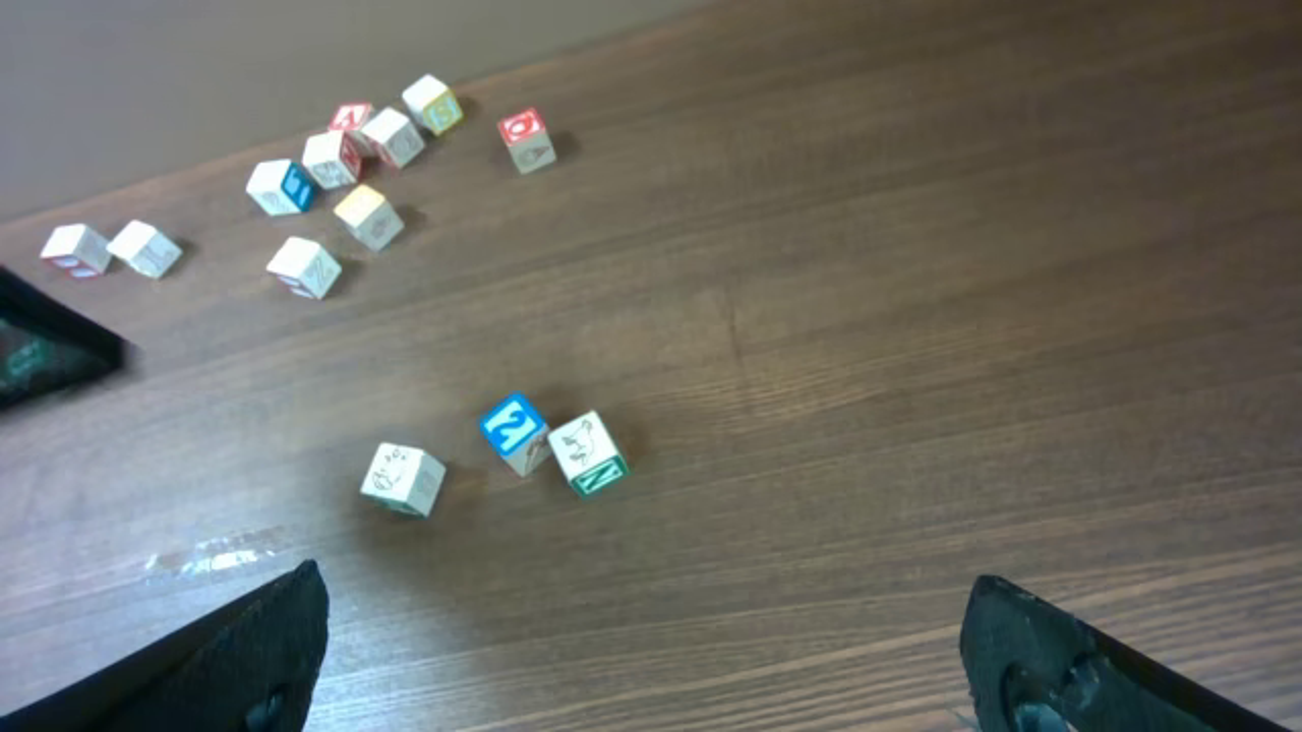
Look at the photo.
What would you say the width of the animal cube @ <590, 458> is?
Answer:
~29 mm
